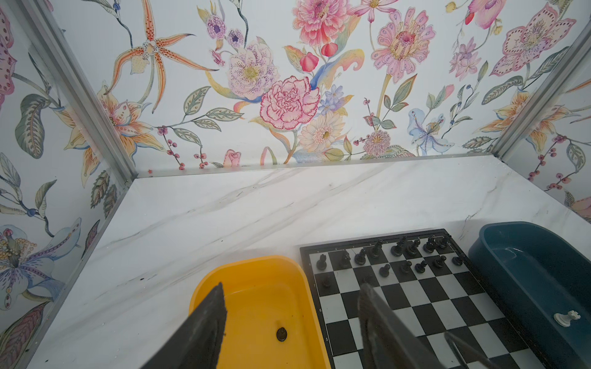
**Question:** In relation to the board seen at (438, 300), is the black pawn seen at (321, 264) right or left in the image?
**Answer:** left

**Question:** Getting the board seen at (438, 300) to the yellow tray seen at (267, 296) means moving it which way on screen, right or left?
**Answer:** left

